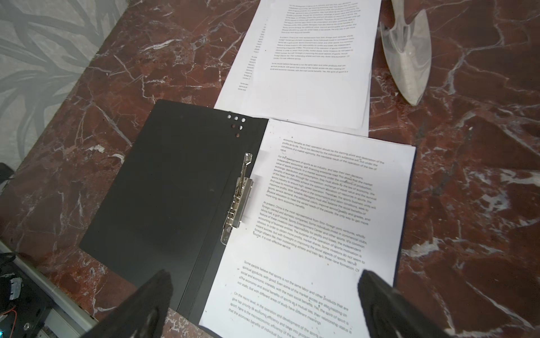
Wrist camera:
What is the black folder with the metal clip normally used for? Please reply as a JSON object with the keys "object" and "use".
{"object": "black folder", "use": "holding and organising loose papers"}
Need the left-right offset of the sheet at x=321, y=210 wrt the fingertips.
Right: 3.3 in
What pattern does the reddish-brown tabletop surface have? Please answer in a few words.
Marble-like, with pale veins
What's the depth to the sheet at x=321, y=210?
10.4 in
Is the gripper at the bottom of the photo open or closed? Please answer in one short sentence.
The gripper is open.
